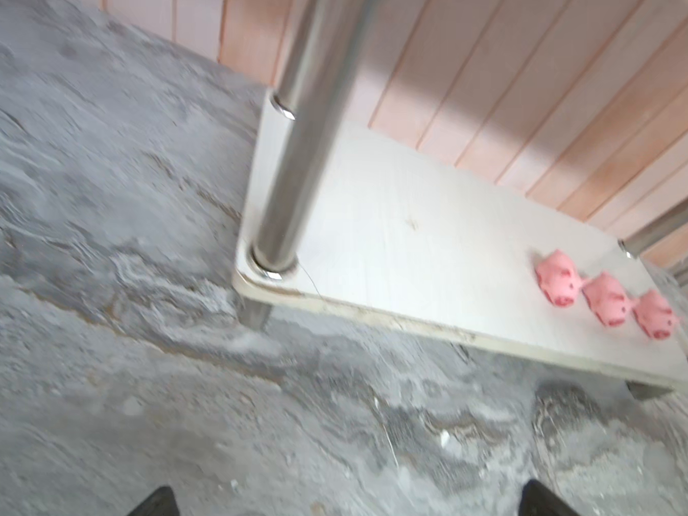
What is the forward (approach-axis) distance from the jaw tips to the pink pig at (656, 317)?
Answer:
9.3 inches
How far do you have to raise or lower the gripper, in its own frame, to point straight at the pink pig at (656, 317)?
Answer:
3.0 inches down
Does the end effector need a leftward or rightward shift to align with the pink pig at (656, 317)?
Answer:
right
